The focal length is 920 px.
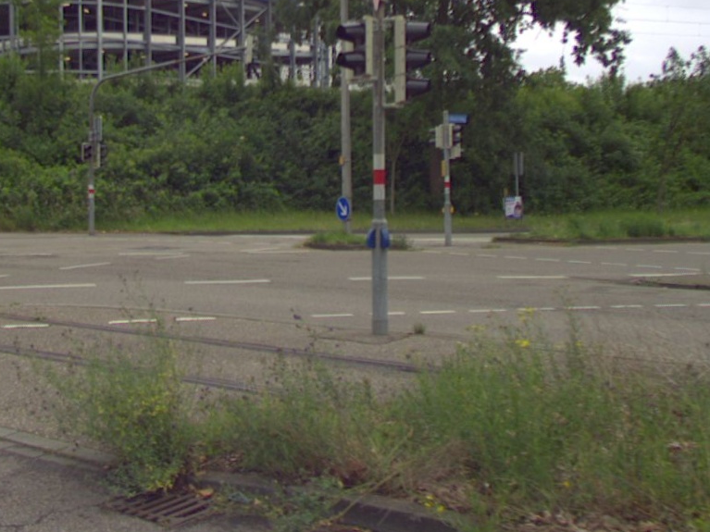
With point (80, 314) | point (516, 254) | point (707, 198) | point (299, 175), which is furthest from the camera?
point (707, 198)

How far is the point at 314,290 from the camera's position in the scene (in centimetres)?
1449

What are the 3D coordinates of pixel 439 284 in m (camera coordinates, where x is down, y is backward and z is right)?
(0.28, -15.89, 1.33)

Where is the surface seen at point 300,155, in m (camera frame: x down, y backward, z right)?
(-5.21, -45.22, -2.69)

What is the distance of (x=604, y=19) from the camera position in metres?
39.5

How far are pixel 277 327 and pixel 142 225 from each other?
25540 mm

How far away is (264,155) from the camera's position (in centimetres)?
4138

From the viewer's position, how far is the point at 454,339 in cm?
962

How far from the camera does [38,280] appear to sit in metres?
14.9

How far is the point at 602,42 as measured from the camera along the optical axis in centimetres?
4578

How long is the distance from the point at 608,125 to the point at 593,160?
141 inches

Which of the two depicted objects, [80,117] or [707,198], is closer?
[80,117]

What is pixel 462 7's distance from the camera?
40166mm

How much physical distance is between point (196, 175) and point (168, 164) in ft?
4.50

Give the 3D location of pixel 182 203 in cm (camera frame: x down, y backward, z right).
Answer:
(-242, -3688, -696)

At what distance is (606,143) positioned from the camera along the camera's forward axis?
52352 mm

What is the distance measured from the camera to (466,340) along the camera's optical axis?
9585 millimetres

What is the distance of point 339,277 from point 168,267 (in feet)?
11.3

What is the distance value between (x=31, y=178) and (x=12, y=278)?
21.1m

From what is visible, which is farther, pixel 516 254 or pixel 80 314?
pixel 516 254

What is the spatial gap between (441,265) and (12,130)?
25.4m

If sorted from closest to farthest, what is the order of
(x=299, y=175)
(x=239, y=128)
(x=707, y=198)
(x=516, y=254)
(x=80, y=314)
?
(x=80, y=314), (x=516, y=254), (x=299, y=175), (x=239, y=128), (x=707, y=198)

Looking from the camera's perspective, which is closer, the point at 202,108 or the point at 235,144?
the point at 235,144
